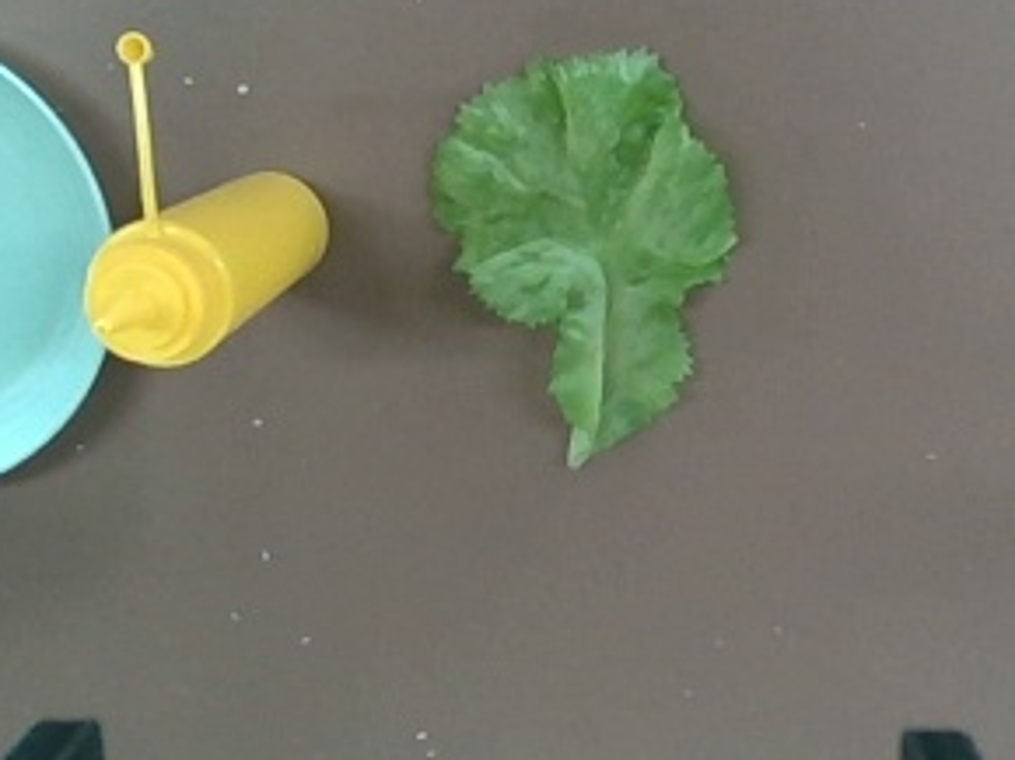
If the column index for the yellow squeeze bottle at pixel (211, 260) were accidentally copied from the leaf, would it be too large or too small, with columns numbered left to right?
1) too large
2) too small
1
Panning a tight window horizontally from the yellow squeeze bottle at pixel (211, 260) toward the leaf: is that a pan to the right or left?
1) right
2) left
1
